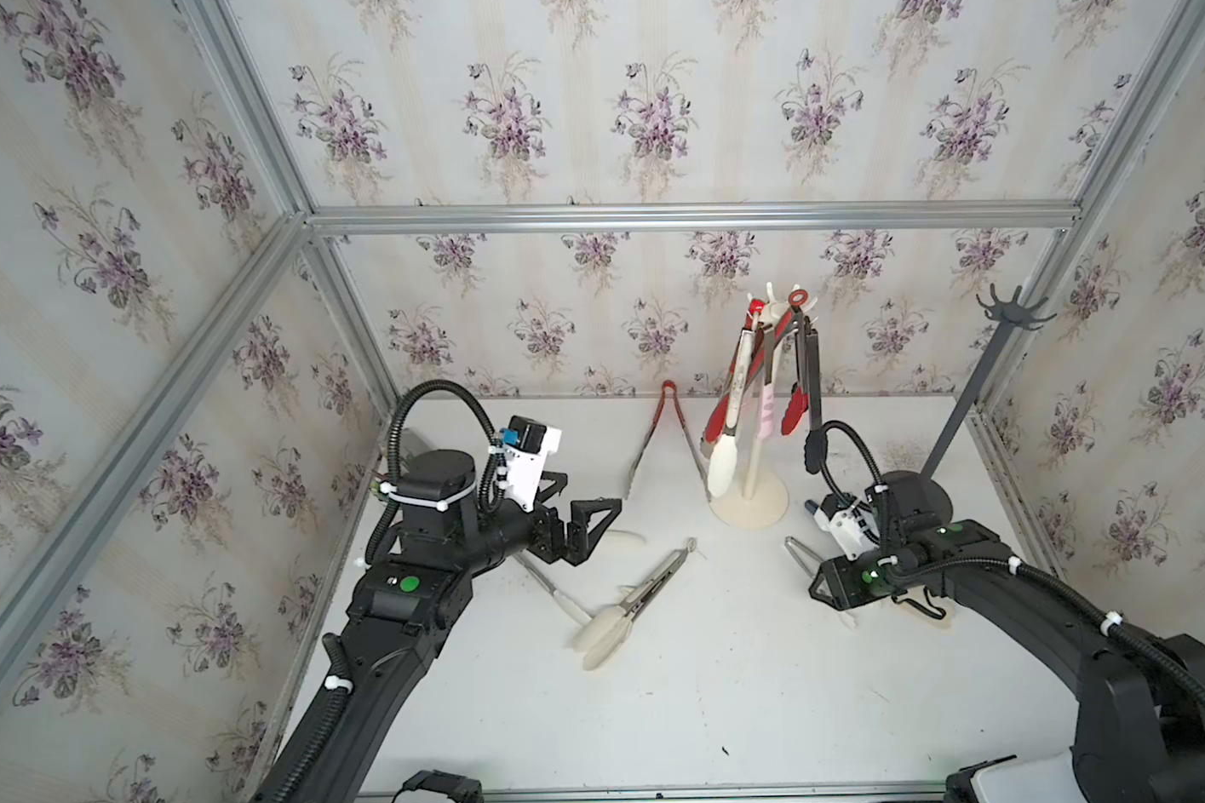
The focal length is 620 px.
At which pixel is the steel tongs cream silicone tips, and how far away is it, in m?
(603, 634), 0.881 m
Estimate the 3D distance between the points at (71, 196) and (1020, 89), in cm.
113.0
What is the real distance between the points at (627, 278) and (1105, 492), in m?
0.84
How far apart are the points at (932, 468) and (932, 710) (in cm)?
36.3
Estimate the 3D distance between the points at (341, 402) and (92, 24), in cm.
58.8
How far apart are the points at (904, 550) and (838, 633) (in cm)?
31.0
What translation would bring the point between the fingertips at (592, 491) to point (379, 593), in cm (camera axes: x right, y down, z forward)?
-15.1, 7.3, -21.1
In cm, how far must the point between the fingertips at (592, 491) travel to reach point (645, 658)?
31.0
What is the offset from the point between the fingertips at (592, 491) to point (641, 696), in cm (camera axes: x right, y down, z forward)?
5.1, 29.2, 13.2
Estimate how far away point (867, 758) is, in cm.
82.0
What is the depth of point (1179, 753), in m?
0.44
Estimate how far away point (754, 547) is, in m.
1.02
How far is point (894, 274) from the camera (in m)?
1.09
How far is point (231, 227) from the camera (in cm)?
82.0
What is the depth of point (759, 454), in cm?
97.9
